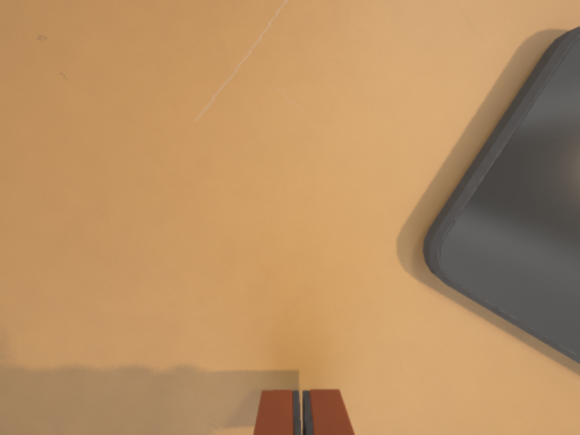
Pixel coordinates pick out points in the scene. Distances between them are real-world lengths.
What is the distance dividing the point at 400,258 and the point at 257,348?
4.6 centimetres

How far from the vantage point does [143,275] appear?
0.109 meters

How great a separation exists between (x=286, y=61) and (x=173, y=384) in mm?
92

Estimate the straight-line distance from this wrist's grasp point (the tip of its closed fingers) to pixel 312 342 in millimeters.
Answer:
19

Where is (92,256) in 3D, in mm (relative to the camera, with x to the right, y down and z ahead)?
(-53, 10, 108)

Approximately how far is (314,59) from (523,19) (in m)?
0.052

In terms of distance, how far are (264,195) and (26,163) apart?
2.43 inches

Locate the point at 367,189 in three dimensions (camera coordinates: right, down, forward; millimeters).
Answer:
(20, -7, 106)

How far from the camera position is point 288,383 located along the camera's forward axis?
0.374ft

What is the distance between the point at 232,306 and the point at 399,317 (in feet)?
0.150

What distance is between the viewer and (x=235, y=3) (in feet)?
0.324

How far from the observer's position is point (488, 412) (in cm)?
11.6

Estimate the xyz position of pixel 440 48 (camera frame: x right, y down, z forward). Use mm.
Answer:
(37, -42, 101)

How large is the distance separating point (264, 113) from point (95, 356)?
0.081 m

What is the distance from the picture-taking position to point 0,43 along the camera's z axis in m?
0.100

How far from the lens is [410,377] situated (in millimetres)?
114

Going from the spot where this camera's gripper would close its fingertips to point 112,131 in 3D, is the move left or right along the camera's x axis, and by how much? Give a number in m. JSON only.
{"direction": "left", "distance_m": 0.048}

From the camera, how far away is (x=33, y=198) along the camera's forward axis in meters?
0.106

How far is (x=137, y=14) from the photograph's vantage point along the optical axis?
99 millimetres

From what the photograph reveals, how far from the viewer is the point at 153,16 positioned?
0.099m

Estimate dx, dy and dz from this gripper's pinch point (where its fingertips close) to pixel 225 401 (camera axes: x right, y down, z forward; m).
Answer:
(-0.021, 0.000, 0.010)
